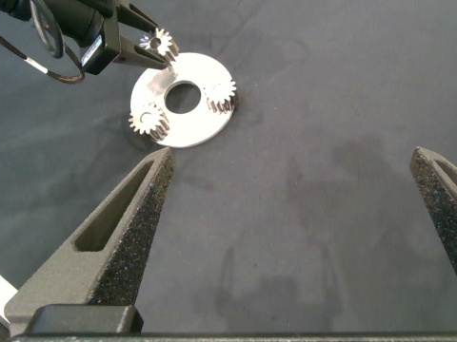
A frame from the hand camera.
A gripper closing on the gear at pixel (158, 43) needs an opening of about 30 mm.
